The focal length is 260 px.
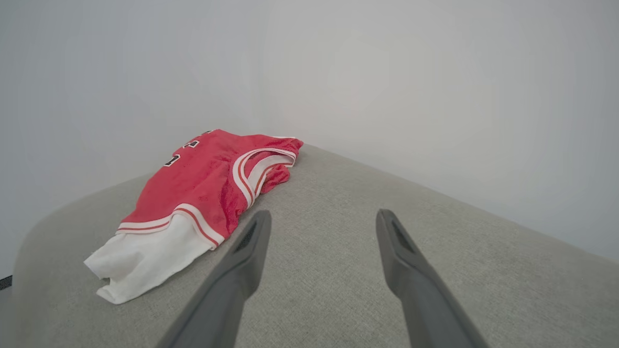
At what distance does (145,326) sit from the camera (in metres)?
0.218

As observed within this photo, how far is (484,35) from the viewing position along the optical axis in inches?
15.53

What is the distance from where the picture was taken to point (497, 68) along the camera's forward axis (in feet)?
1.305

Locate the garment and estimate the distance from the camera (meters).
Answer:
(196, 199), 0.291 meters

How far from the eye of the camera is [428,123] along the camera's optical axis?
50.4 centimetres

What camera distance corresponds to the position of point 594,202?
1.202 feet

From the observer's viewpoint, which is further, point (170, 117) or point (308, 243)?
point (170, 117)

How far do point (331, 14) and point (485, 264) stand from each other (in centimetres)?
56.9

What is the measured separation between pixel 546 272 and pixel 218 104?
3.027 feet

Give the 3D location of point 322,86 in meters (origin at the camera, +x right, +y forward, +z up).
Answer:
(0.033, 0.662, 0.225)

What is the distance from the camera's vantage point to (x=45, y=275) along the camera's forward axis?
274 millimetres

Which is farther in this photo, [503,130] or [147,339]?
[503,130]

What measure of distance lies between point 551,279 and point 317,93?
58.8 cm

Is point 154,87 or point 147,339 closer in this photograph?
point 147,339

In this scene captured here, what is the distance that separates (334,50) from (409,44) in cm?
18.6

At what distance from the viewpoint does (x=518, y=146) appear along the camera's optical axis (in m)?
0.413

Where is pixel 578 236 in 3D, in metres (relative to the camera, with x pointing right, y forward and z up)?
(0.436, 0.393, -0.102)

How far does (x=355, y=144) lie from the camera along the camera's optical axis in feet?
2.133
